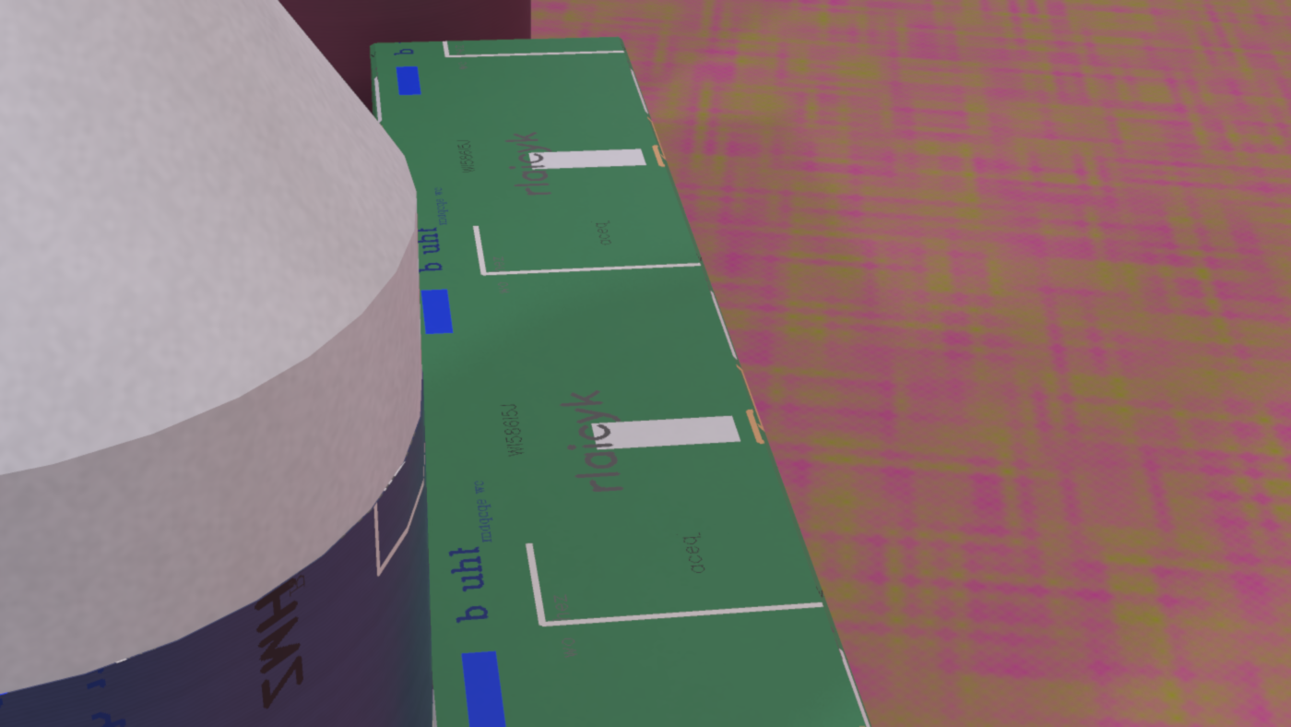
Between the point at 343,477 and the point at 1207,358, the one closer to the camera is the point at 343,477.
The depth at the point at 781,65 is 42 centimetres.
The segment joining the point at 1080,639 and the point at 343,477 has a length of 16 centimetres.
Of the point at 1080,639 and the point at 261,9, the one with the larger depth is the point at 1080,639.
Measured in 3D, the distance from the point at 261,9 to the point at 229,220 is 2 centimetres.
The point at 415,329 sits 13 centimetres from the camera.
The point at 229,220 appears at a camera distance of 11 centimetres.
